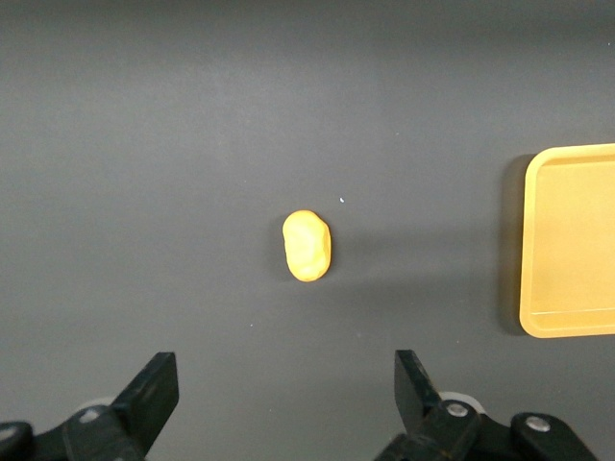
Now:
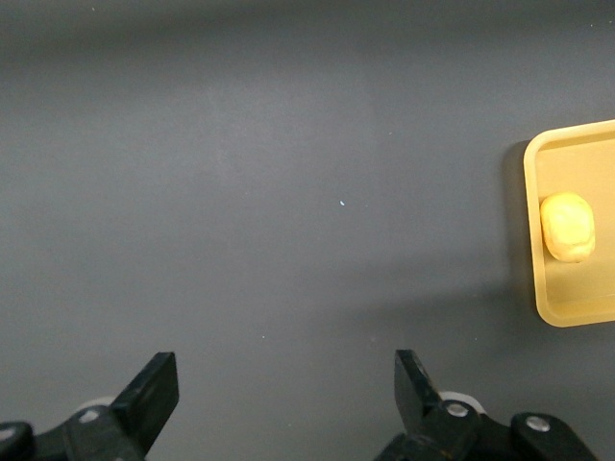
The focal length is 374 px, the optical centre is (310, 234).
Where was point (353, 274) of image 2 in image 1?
[345, 271]
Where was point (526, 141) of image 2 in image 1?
[529, 155]
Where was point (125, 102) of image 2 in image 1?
[124, 73]
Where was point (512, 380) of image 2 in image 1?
[487, 383]
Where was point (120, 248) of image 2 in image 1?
[110, 225]
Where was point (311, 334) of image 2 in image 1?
[299, 326]
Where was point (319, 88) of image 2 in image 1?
[329, 80]
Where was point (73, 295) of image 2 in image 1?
[58, 269]
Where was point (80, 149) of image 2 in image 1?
[72, 119]
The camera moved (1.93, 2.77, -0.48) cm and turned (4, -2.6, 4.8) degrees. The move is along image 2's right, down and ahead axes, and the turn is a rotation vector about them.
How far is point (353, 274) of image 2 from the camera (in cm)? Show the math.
Match in image 1: (345, 271)
Lens distortion: small
Corrected for the turn = (345, 271) rotated by (-4, 2.6, -4.8) degrees = (367, 294)
Shift in y = 294 - 274 = 20 px
Pixels from centre = 294 - 234 = 60 px
Depth = (focal length · move down - pixels from centre · move ahead) / shift = (374 · 2.77 - 60 · (-0.48)) / 20 = (1035.98 - (-28.8)) / 20 = 1064.78 / 20 = 53.2 cm
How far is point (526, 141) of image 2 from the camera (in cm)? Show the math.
Match in image 1: (529, 155)
Lens distortion: small
Corrected for the turn = (529, 155) rotated by (-4, 2.6, -4.8) degrees = (543, 161)
Shift in y = 161 - 141 = 20 px
Pixels from centre = 161 - 234 = -73 px
Depth = (focal length · move down - pixels from centre · move ahead) / shift = (374 · 2.77 - (-73) · (-0.48)) / 20 = (1035.98 - 35.04) / 20 = 1000.94 / 20 = 50.0 cm
